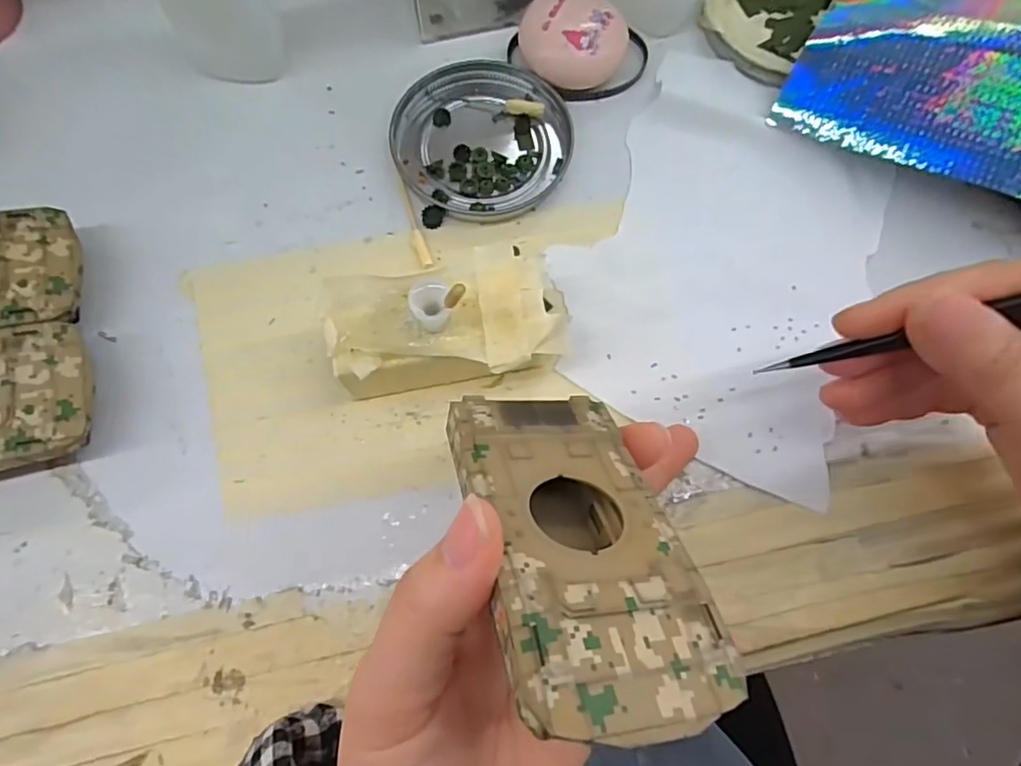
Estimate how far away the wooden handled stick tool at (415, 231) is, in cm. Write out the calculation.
Edges: (400, 178), (431, 267)
Real size across the view ~ 4.1 cm
Size in pixels = sqrt((431 - 400)**2 + (267 - 178)**2) = 94 px
Focal length ~ 600 px
Distance = focal length * real size / size in pixels = 600 * 4.1 / 94 = 26.2 cm
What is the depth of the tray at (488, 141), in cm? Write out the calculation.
Edges: (389, 143), (574, 143)
Real size across the view ~ 8.3 cm
Size in pixels = 574 - 389 = 185 px
Distance = focal length * real size / size in pixels = 600 * 8.3 / 185 = 26.9 cm
